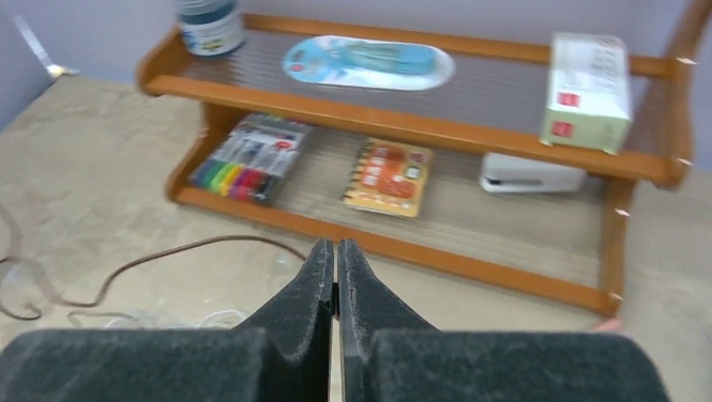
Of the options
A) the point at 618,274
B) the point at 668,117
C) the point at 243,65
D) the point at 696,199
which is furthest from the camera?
the point at 696,199

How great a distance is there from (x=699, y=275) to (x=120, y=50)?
806 mm

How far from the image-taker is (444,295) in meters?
0.47

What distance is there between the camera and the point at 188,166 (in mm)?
561

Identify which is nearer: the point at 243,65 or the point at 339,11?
the point at 243,65

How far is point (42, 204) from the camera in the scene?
1.942 ft

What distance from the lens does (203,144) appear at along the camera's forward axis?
0.58 metres

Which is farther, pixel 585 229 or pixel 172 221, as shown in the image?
pixel 172 221

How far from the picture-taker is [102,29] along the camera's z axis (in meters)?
0.69

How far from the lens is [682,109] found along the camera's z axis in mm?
355

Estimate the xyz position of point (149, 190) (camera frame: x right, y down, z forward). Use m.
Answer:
(-0.268, -0.013, 0.592)

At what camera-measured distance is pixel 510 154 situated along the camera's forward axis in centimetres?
37.4

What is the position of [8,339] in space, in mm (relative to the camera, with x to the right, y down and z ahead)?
(-369, 147, 474)

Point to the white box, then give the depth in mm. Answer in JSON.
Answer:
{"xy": [585, 92], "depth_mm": 352}

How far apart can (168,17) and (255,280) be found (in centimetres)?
39.0

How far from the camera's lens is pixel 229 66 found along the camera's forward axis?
1.585 feet

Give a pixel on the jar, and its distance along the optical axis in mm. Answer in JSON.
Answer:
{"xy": [209, 12], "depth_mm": 454}

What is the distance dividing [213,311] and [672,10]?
20.17 inches

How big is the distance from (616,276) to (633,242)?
8.7 cm
